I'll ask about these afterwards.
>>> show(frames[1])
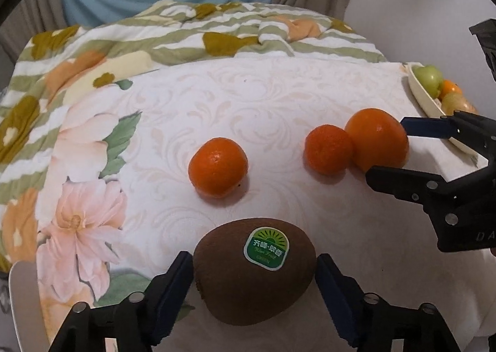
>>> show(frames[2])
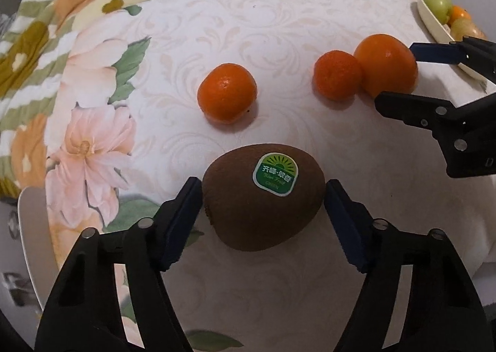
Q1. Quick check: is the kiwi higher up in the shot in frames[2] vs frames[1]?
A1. yes

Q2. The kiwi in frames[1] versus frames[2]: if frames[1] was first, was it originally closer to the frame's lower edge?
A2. yes

